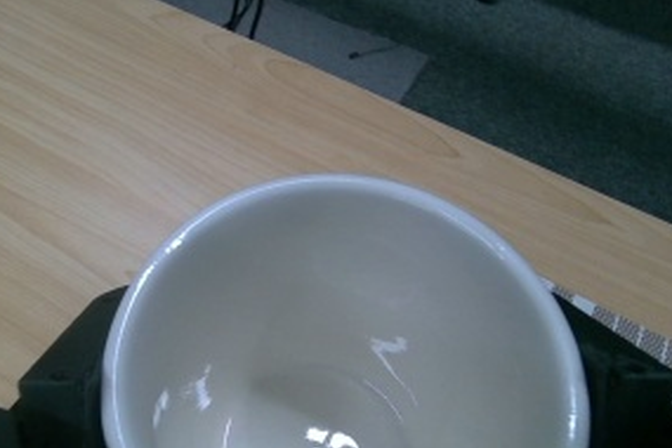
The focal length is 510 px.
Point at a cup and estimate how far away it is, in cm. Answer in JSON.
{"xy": [345, 373], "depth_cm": 9.8}
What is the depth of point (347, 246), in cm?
9.0
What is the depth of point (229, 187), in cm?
29.2
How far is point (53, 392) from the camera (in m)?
0.067
